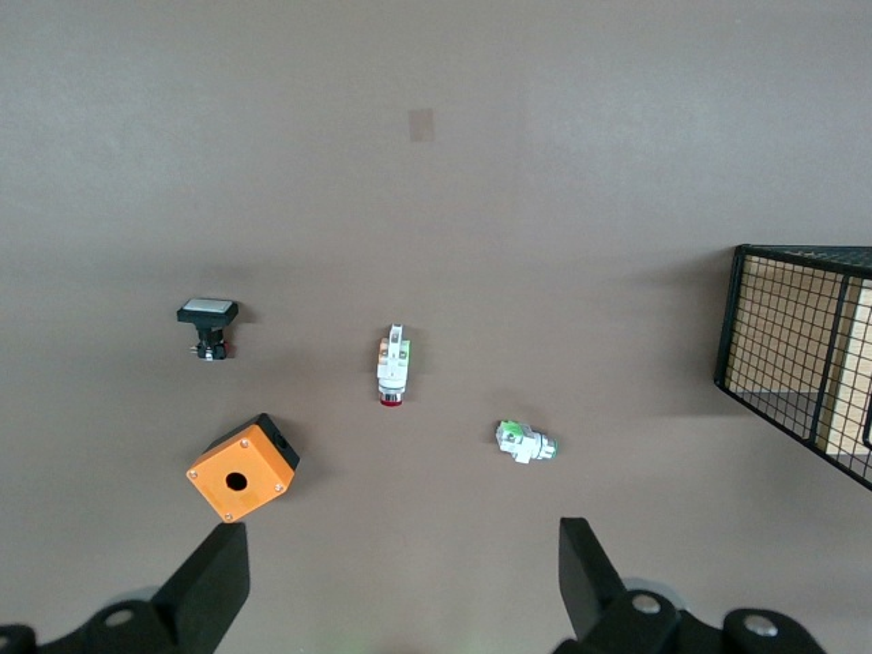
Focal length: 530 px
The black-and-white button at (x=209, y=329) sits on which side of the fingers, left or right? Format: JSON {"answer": "left"}
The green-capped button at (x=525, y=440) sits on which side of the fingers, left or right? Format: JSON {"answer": "right"}
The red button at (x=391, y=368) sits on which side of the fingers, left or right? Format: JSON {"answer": "left"}
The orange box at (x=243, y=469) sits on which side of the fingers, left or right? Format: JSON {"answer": "left"}
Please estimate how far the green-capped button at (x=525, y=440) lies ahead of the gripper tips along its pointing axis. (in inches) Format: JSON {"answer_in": 15.3}
